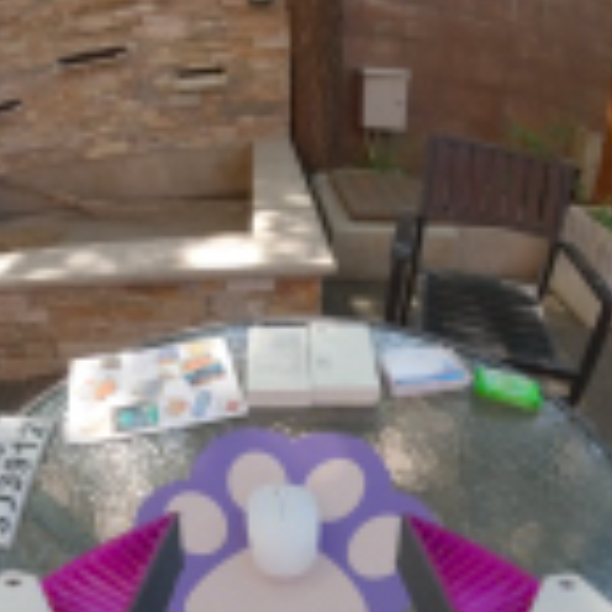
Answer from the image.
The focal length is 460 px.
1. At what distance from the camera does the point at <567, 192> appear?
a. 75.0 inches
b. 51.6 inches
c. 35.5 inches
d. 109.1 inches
b
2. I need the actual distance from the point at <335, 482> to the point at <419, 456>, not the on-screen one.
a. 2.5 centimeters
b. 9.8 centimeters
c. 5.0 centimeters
b
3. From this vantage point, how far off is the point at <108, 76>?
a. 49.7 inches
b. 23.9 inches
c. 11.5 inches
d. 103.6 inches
d
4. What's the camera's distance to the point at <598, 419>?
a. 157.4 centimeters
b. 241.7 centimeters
a
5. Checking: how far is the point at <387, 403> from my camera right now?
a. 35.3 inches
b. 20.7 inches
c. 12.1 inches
b
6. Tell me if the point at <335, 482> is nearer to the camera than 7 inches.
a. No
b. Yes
a
